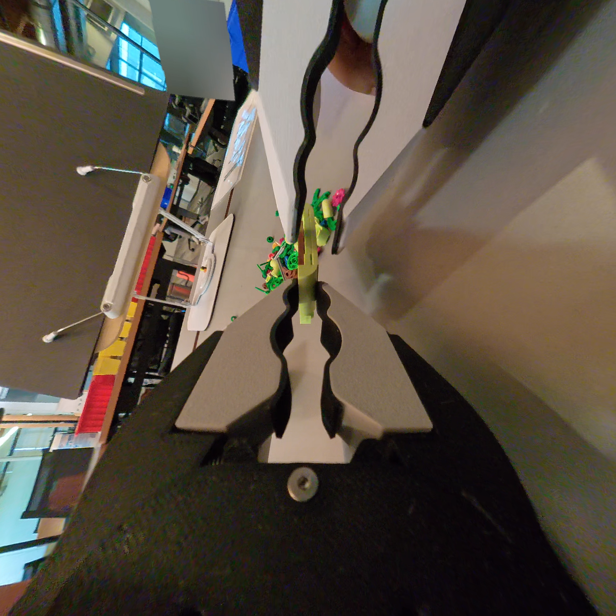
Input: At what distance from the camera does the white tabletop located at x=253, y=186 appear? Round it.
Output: 43 cm
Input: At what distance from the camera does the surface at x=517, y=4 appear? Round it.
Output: 13 cm
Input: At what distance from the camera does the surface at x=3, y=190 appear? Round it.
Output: 34 cm
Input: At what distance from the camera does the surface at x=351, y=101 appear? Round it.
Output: 24 cm
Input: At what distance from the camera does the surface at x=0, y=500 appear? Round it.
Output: 367 cm
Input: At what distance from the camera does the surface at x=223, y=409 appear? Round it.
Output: 7 cm
